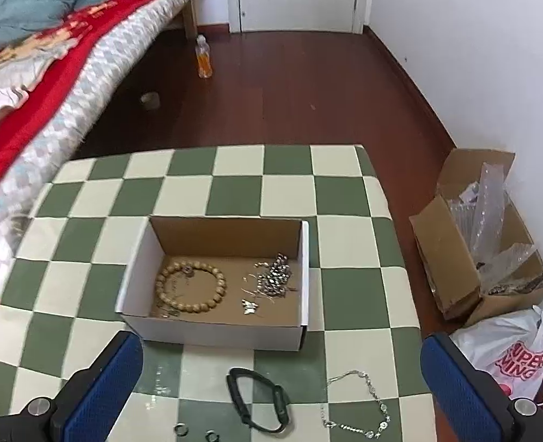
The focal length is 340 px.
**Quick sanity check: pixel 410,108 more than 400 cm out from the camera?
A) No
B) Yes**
A

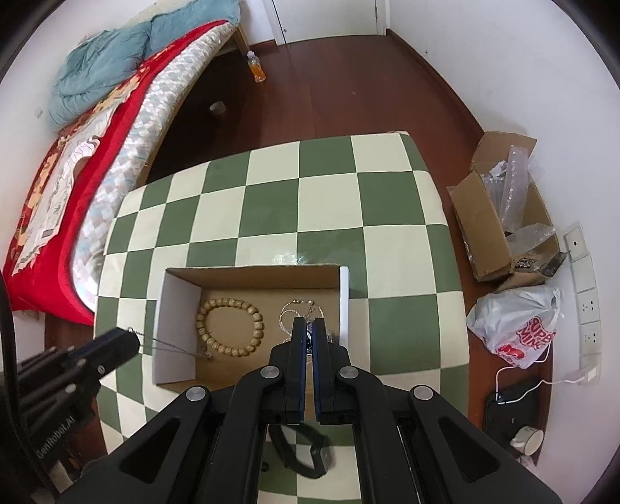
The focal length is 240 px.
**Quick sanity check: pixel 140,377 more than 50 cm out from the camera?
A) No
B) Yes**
A

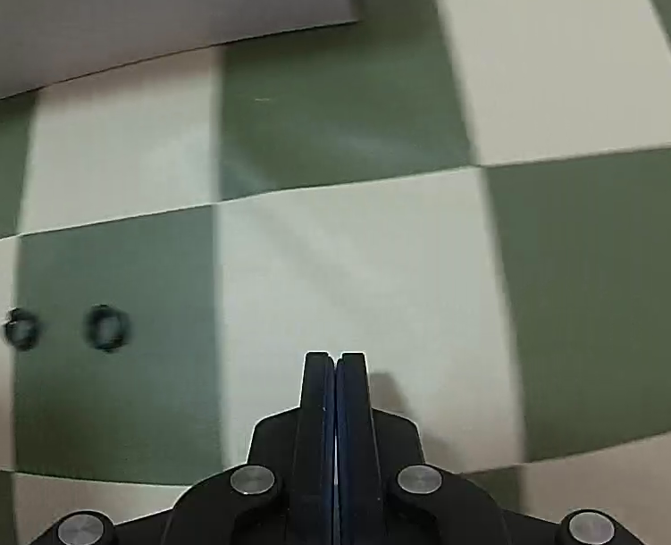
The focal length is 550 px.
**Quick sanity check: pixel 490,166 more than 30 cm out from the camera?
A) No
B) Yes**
A

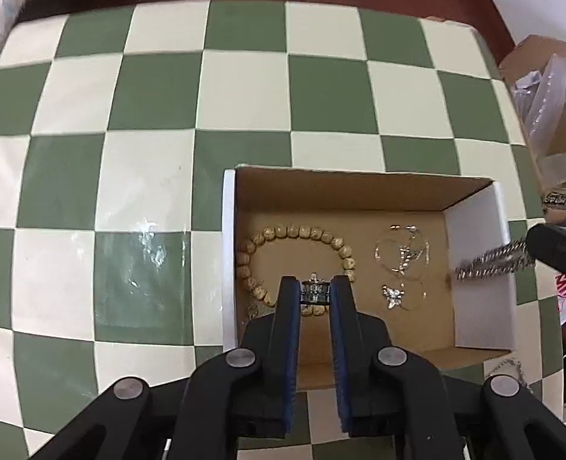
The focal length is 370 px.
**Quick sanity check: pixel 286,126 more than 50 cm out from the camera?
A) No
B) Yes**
A

